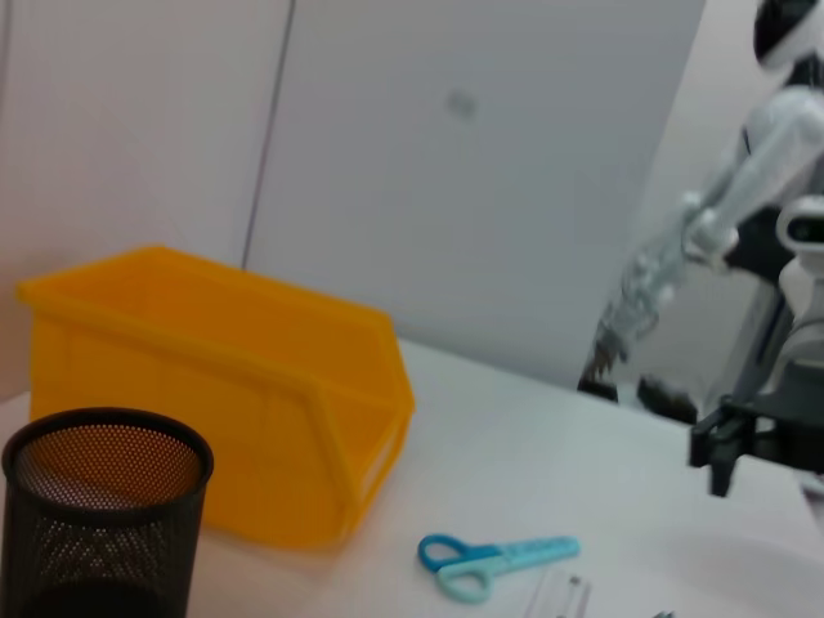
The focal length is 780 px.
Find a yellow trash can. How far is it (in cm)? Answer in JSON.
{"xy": [220, 388], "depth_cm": 42.2}
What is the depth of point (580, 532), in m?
0.55
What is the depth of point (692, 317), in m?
2.22
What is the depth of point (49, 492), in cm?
34.8
